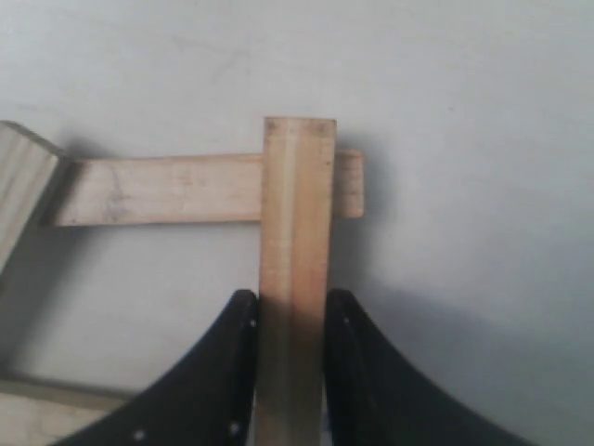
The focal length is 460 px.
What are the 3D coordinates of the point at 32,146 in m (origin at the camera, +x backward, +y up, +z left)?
(-0.109, 0.014, 0.063)

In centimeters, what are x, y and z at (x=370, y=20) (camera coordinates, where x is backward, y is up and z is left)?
(-13.2, 5.2, -2.1)

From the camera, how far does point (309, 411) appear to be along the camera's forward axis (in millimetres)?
69

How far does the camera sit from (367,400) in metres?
0.069

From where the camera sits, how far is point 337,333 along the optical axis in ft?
0.306

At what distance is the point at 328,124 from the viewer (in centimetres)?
10.0

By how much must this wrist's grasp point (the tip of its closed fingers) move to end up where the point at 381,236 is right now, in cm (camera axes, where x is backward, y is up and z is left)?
(-2.2, 2.2, -2.7)

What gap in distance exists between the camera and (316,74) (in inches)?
5.27

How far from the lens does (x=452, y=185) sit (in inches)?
5.51

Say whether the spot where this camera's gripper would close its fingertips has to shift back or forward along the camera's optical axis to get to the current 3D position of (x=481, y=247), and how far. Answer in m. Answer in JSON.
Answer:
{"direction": "forward", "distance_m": 0.023}

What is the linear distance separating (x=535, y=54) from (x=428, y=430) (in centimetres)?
11.6

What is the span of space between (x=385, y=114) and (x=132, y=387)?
11.4cm

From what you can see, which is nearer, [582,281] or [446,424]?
[446,424]

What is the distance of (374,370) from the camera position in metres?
0.079

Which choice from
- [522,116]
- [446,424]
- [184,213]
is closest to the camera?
[446,424]

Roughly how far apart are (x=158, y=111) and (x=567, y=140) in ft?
0.399

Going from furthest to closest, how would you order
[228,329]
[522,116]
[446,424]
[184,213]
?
[522,116] → [184,213] → [228,329] → [446,424]

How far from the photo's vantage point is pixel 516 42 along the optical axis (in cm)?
13.3

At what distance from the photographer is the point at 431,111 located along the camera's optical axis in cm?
13.6

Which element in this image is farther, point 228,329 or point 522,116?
point 522,116

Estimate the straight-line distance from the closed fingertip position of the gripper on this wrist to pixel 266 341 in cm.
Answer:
3.2

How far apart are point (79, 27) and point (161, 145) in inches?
1.54

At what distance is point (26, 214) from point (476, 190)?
4.86 inches

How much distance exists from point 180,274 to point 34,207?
0.043 metres

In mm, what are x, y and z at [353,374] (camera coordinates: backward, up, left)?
(-78, -29, -10)

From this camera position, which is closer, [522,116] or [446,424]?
[446,424]

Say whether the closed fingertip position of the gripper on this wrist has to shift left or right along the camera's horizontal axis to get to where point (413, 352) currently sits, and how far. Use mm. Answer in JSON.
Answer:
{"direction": "right", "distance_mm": 38}
